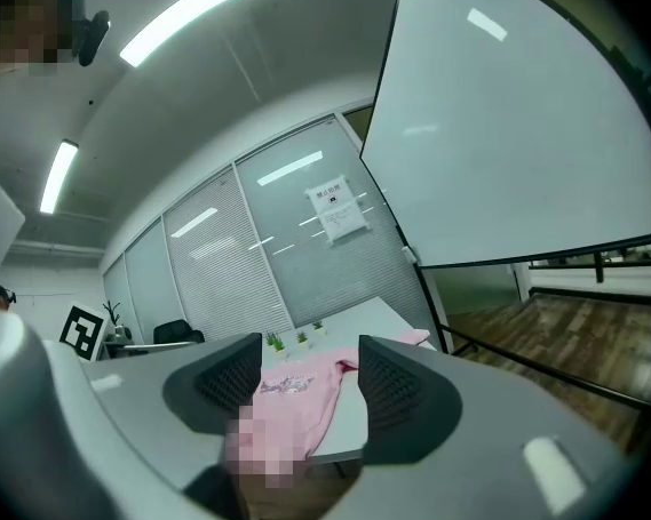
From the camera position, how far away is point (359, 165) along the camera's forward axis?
132.0cm

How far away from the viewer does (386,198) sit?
1.110 metres

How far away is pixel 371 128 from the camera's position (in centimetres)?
84.5

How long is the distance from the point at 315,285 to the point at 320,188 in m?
0.777

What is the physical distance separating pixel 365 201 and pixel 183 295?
6.396 feet

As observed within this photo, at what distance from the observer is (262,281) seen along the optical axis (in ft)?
4.426

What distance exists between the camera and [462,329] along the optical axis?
1393 millimetres

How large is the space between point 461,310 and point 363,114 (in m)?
2.108

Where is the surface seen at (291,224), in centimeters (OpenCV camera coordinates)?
(-27.4, -28.7, 135.2)

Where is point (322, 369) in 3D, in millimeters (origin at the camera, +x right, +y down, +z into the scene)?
(-6, 361, 517)

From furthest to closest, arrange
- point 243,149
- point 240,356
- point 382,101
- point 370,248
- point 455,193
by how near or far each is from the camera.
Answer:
point 243,149, point 370,248, point 382,101, point 455,193, point 240,356

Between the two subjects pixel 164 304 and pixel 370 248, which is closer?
pixel 370 248

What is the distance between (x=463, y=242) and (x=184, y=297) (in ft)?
7.244

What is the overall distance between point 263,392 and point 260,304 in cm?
93.1

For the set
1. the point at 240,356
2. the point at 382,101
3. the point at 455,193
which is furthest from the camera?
the point at 382,101

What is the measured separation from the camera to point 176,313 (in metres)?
1.426

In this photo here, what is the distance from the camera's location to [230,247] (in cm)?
138.4

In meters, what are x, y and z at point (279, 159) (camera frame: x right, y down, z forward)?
(-0.400, -0.909, 1.381)

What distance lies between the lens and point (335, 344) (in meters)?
0.716

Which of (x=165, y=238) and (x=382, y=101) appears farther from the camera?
(x=165, y=238)

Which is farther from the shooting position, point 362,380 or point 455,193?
point 455,193

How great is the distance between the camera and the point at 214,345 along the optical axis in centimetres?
6.4

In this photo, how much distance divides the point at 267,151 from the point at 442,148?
1.455 m
